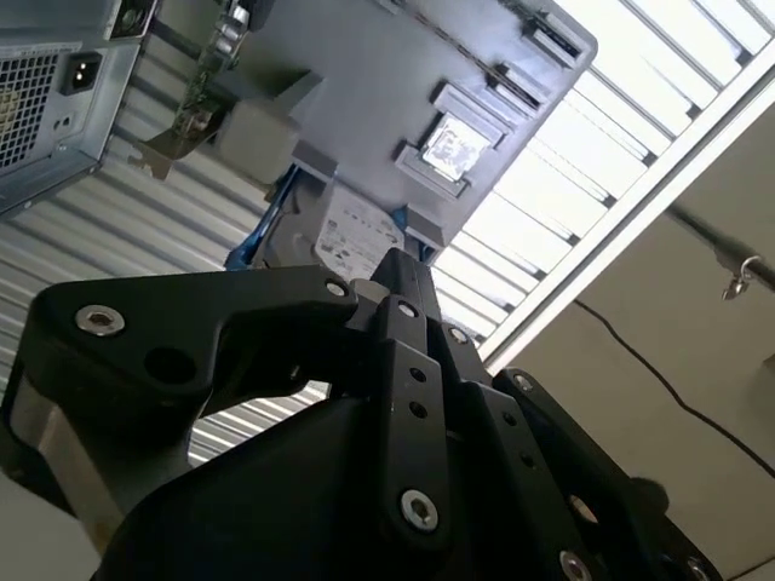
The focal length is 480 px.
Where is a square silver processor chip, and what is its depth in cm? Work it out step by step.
Position in the image: (455, 145)
Opposite edges: (437, 171), (469, 127)
Size in pixels = √((469 - 437)² + (171 - 127)²) = 54 px
True size ≈ 3.6 cm
Depth = focal length × true size / size in pixels = 480 × 3.6 / 54 = 32.0 cm
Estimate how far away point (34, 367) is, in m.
0.067
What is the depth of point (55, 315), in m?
0.067
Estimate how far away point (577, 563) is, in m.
0.064
